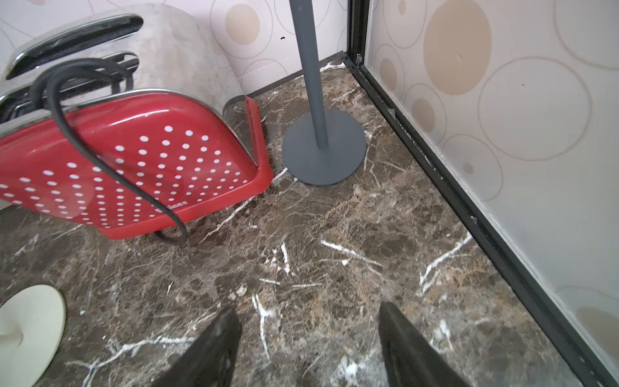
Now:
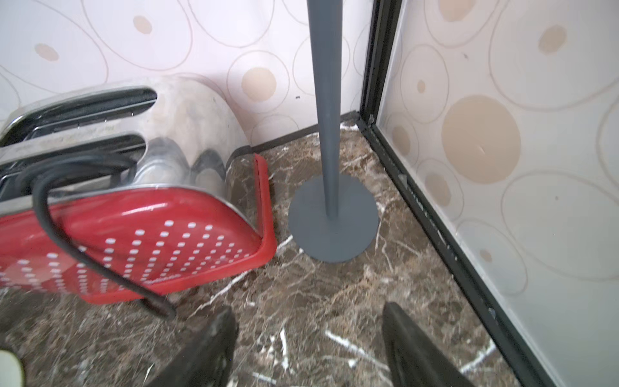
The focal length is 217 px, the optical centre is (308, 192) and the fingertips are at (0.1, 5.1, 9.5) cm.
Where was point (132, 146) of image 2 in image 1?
[127, 68]
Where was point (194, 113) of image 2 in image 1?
[180, 36]
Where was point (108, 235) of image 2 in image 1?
[117, 142]
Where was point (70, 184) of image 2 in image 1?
[76, 95]
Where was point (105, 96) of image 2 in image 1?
[95, 30]
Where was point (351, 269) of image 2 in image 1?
[342, 189]
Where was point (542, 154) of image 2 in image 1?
[510, 44]
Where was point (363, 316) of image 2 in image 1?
[353, 225]
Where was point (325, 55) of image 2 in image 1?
out of view
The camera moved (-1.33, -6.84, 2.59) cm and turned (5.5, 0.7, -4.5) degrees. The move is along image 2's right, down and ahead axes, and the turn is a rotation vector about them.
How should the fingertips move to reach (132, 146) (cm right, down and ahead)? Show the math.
Match in image 1: (127, 68)
Lens distortion: small
Without the rotation = (127, 68) rotated by (-5.5, -0.7, 4.5) degrees = (141, 80)
Shift in y = 80 − 146 = -66 px
Pixels from centre = 80 − 192 = -112 px
Depth = (focal length × move down − pixels from centre × move ahead) / shift = (217 × (-6.84) − (-112) × 2.59) / (-66) = (-1484.28 − (-290.08)) / (-66) = -1194.2 / (-66) = 18.1 cm
Right of the camera ≈ -14.7 cm
Down from the camera ≈ -3.5 cm
From the fingertips = (right, down, depth) − fingertips = (-14.7, -3.5, 18.1) − (0.1, 5.1, 9.5) = (-14.8, -8.6, 8.6) cm
Between the fingers? no
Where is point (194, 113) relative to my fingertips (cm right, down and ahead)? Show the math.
Match in image 1: (180, 36)
Lens distortion: small, but non-square pixels can throw off triangulation
Depth ≈ 21.3 cm
Right of the camera ≈ -11.2 cm
Down from the camera ≈ -7.2 cm
From the fingertips = (right, down, depth) − fingertips = (-11.2, -7.2, 21.3) − (0.1, 5.1, 9.5) = (-11.3, -12.3, 11.8) cm
Between the fingers? no
